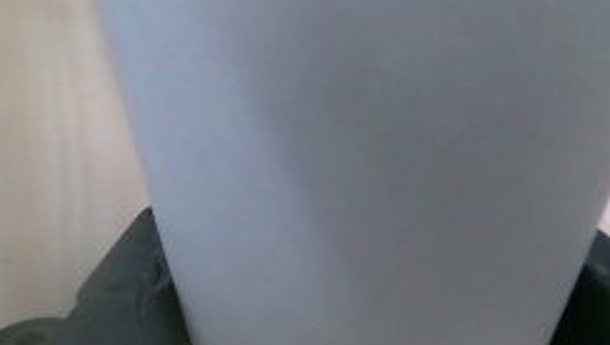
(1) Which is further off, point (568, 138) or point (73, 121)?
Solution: point (73, 121)
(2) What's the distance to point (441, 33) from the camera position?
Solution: 0.039 m
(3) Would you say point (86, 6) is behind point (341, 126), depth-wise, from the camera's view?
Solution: yes
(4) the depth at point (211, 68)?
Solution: 0.044 m
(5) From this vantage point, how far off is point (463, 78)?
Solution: 0.041 m
